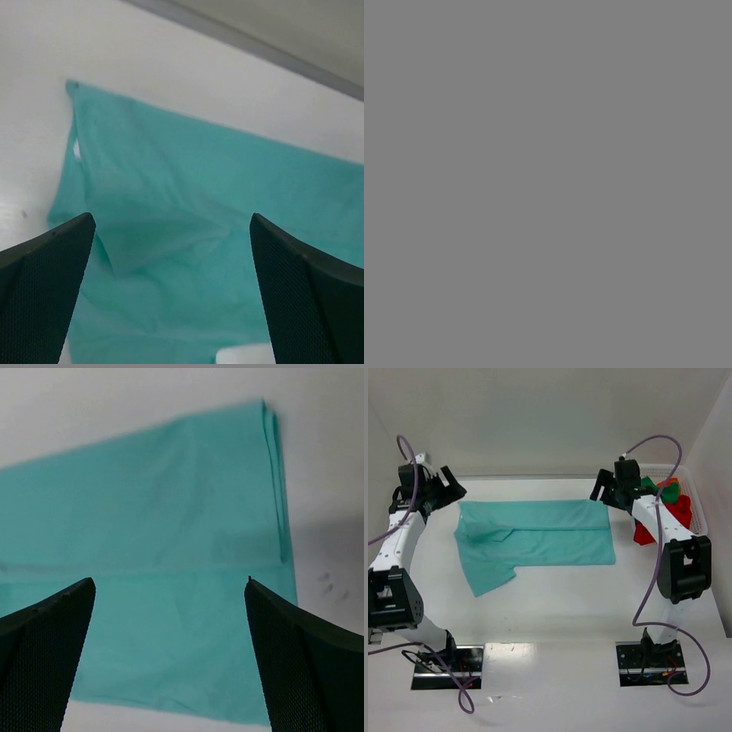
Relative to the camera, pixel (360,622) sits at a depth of 25.8 cm.
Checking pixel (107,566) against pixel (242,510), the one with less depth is pixel (242,510).
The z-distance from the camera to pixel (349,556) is 25.7 cm.
